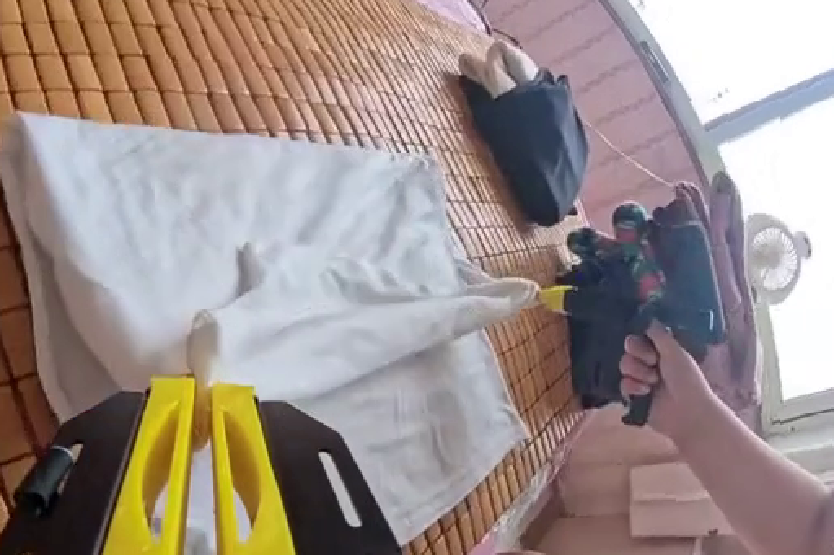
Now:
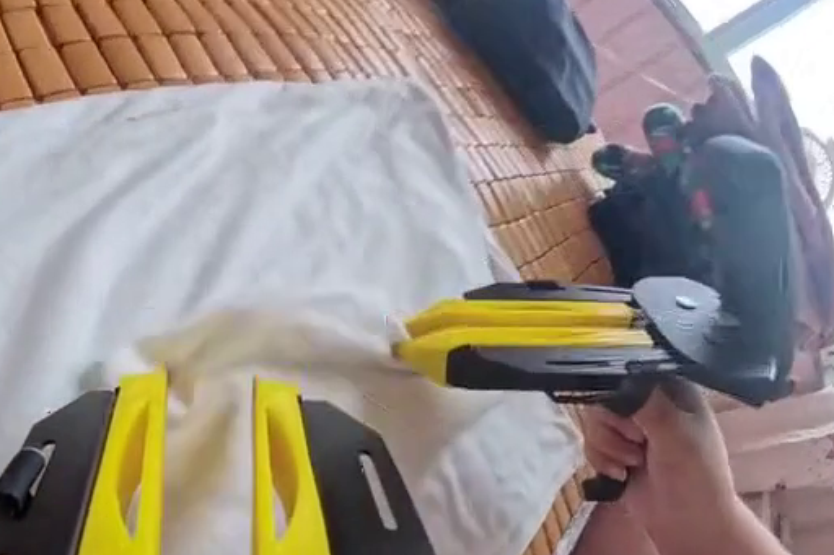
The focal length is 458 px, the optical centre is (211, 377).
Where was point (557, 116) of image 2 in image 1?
[543, 205]
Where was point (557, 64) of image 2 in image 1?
[552, 162]
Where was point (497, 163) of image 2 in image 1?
[488, 241]
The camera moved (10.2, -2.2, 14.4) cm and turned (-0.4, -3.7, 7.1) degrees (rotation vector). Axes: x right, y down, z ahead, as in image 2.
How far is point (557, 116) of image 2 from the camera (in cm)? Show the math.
Match in image 1: (543, 205)
Lens distortion: too large to triangulate
Estimated depth ≈ 44.9 cm
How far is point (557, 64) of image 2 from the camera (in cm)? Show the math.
Match in image 1: (552, 162)
Lens distortion: too large to triangulate
Estimated depth ≈ 42.0 cm
